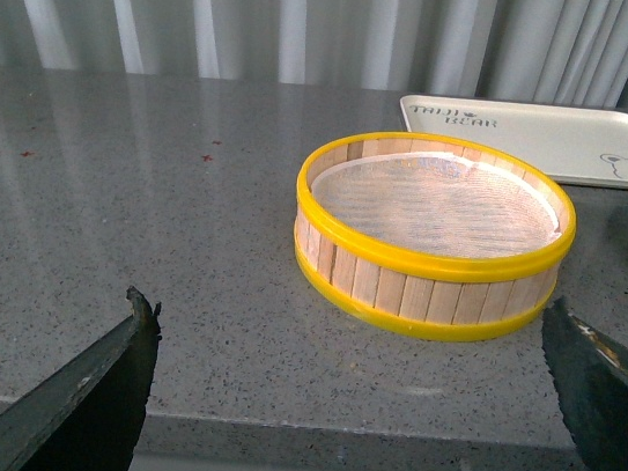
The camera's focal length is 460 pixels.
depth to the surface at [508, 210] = 417 mm
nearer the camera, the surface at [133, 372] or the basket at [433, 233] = the surface at [133, 372]
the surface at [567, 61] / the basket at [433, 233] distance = 588 mm
